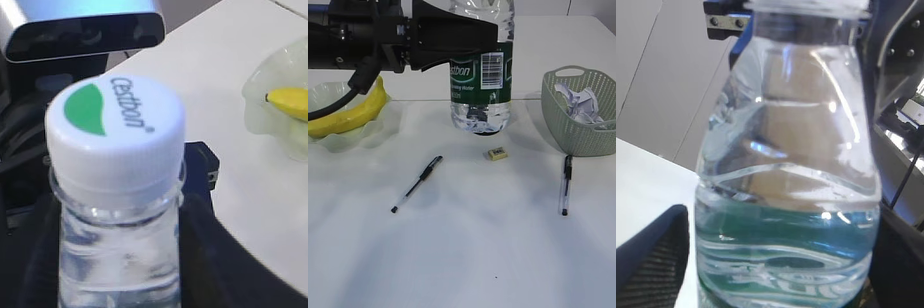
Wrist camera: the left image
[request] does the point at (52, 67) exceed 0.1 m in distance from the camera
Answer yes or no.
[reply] yes
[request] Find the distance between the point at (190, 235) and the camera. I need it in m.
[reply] approx. 0.096 m
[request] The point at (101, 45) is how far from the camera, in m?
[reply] approx. 0.211 m
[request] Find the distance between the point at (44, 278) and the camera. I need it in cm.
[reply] approx. 8.4 cm
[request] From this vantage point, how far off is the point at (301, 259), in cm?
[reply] approx. 49.0 cm
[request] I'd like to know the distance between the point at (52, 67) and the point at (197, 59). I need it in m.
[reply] approx. 0.562 m
